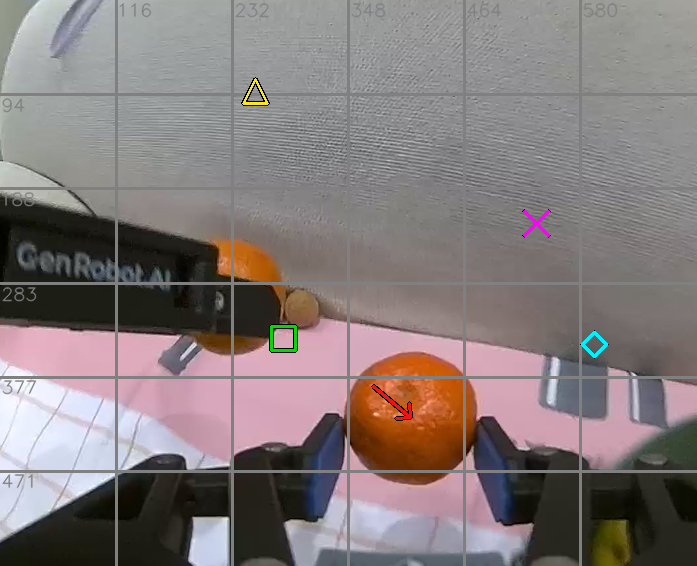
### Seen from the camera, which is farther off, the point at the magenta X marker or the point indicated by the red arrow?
point at the magenta X marker

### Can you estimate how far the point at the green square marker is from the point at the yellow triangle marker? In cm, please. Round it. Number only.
17

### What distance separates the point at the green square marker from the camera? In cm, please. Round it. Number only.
35

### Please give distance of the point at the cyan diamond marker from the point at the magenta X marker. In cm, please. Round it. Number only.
9

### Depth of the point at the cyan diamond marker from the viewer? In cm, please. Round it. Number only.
29

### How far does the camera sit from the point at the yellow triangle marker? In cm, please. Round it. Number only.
32

